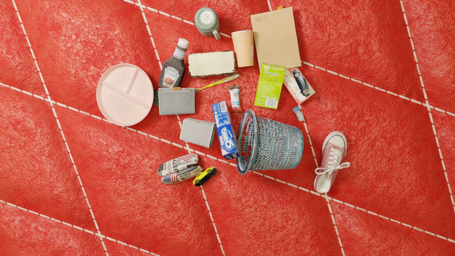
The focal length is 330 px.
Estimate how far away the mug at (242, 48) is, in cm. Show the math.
Opposite edges: (242, 30), (246, 66)
Real size across the view ≈ 13.0 cm
Apparent size = √((246 − 242)² + (66 − 30)²) = 36 px
Depth = focal length × real size / apparent size = 330 × 13.0 / 36 = 119.2 cm
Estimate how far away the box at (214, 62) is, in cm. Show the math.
Opposite edges: (188, 66), (235, 62)
Real size across the view ≈ 17.0 cm
Apparent size = √((235 − 188)² + (66 − 62)²) = 47 px
Depth = focal length × real size / apparent size = 330 × 17.0 / 47 = 119.4 cm
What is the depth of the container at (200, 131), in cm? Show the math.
Opposite edges: (181, 127), (214, 136)
Real size across the view ≈ 12.5 cm
Apparent size = √((214 − 181)² + (136 − 127)²) = 34 px
Depth = focal length × real size / apparent size = 330 × 12.5 / 34 = 121.3 cm
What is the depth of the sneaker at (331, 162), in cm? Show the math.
Opposite edges: (342, 132), (324, 193)
Real size across the view ≈ 23.1 cm
Apparent size = √((342 − 324)² + (193 − 132)²) = 64 px
Depth = focal length × real size / apparent size = 330 × 23.1 / 64 = 119.1 cm
